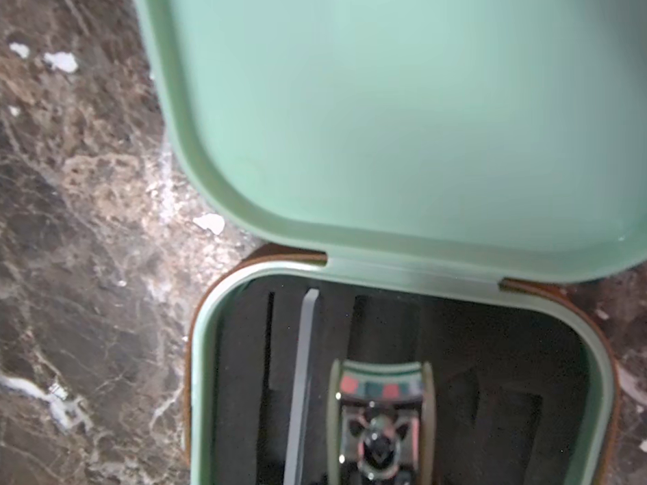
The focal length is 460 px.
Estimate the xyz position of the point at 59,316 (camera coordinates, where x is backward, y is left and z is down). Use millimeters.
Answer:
(-150, 79, 21)

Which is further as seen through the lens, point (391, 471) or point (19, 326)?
point (19, 326)

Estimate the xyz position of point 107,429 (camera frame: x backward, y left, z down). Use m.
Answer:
(-0.157, 0.069, 0.056)

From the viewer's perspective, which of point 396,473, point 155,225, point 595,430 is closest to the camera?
point 396,473

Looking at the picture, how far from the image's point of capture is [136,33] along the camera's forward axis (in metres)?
0.126

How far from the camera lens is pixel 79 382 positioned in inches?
6.07

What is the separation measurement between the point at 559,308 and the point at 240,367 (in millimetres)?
85

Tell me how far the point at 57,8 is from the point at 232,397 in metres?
0.106

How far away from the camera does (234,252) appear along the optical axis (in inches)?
5.31

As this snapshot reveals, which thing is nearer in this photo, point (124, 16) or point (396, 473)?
point (396, 473)

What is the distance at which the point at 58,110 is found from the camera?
0.135m

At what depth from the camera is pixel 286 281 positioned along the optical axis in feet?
0.398

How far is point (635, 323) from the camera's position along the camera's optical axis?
0.120 metres

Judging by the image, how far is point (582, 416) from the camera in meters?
0.116

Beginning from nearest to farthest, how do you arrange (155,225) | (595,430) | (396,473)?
(396,473) → (595,430) → (155,225)

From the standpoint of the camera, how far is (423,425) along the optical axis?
0.083m

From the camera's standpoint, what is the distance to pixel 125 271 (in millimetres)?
142

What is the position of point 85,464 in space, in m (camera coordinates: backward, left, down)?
(-0.161, 0.077, 0.069)

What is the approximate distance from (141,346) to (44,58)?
79 millimetres

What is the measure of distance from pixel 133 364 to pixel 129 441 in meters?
0.026

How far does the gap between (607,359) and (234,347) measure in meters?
0.098

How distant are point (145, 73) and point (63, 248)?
5.5 centimetres

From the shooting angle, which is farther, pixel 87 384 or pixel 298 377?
pixel 87 384
